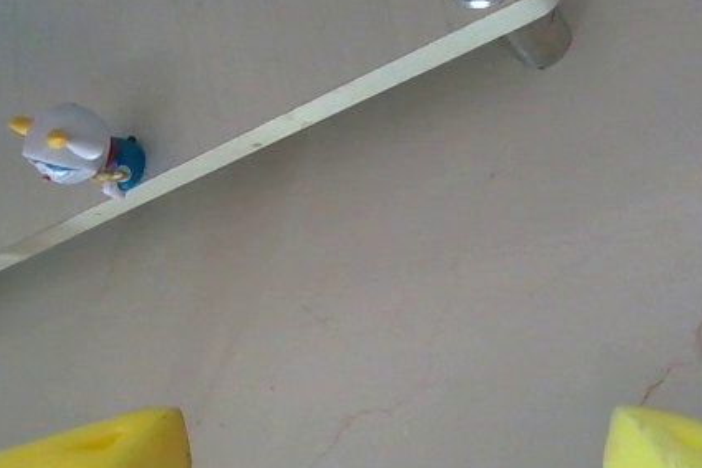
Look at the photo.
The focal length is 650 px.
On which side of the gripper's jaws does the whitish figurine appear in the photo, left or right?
left
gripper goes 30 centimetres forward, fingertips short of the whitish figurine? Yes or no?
no
